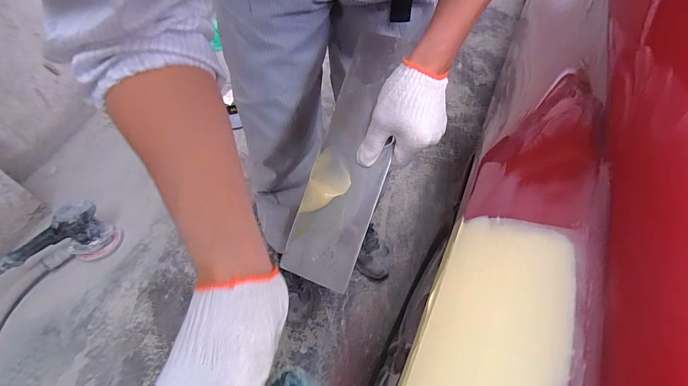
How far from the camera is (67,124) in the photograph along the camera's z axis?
4.286 ft

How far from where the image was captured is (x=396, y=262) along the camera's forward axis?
1039 mm

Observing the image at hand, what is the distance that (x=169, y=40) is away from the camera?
0.256m

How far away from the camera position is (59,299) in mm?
933

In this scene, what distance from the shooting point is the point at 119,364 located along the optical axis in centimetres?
83.3

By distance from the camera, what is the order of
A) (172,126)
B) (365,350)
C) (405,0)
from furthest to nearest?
1. (365,350)
2. (405,0)
3. (172,126)

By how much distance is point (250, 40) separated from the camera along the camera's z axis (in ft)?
1.569

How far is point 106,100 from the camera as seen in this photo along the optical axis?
25.3 cm

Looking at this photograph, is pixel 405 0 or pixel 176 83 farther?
pixel 405 0

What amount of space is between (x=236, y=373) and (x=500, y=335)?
0.535 feet

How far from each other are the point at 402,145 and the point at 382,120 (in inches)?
1.57

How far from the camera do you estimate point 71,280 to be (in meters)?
0.974

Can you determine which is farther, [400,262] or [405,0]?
[400,262]

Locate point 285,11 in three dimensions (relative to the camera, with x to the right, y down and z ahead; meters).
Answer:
(-0.084, -0.263, 0.465)

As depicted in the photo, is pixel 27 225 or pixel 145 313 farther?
pixel 27 225

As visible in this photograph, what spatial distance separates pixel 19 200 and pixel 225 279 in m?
1.231

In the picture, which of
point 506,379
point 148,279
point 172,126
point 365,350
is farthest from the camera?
point 148,279

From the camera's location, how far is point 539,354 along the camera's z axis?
18.1cm

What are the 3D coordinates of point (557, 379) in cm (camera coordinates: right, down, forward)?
(11.2, 9.8, 16.8)

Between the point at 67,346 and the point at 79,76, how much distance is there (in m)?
0.963

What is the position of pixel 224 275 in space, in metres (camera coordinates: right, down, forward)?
(-0.079, 0.055, 0.213)

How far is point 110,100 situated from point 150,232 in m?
1.000

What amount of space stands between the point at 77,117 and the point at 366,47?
143.8cm
